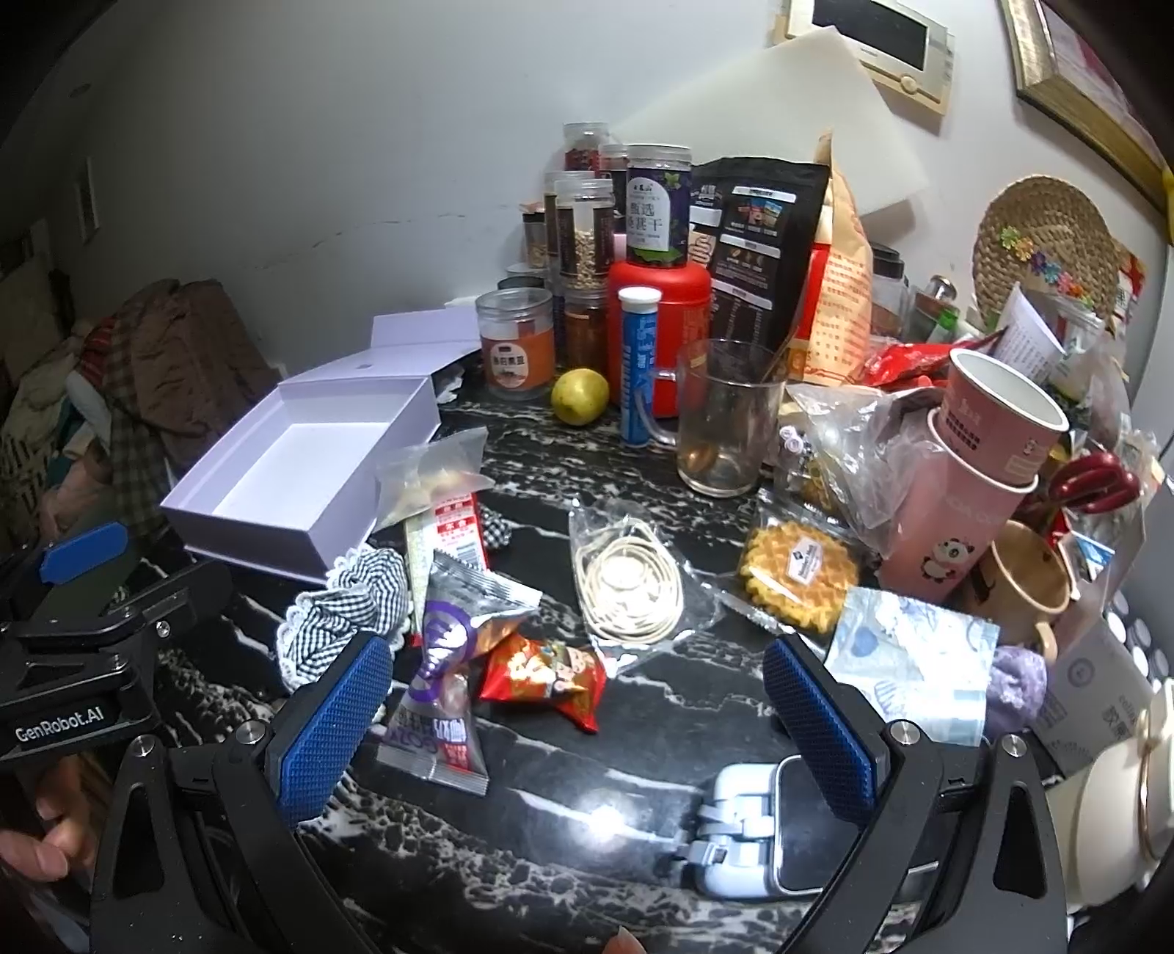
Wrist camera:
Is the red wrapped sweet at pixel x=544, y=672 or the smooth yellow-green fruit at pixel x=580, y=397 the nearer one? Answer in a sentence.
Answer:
Between the smooth yellow-green fruit at pixel x=580, y=397 and the red wrapped sweet at pixel x=544, y=672, the nearer to the camera turns out to be the red wrapped sweet.
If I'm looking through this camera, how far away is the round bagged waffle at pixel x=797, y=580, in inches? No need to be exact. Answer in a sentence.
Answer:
From the lens, the round bagged waffle at pixel x=797, y=580 is about 10 in away.
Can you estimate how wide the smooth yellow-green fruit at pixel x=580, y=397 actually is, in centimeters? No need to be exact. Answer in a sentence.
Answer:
The real-world width of the smooth yellow-green fruit at pixel x=580, y=397 is close to 6 cm.
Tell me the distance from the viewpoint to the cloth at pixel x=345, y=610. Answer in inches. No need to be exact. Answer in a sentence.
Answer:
Relative to the camera, the cloth at pixel x=345, y=610 sits at a depth of 9 in.
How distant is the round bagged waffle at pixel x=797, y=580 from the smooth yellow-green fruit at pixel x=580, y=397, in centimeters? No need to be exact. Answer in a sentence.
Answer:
The straight-line distance between the smooth yellow-green fruit at pixel x=580, y=397 and the round bagged waffle at pixel x=797, y=580 is 26 cm.
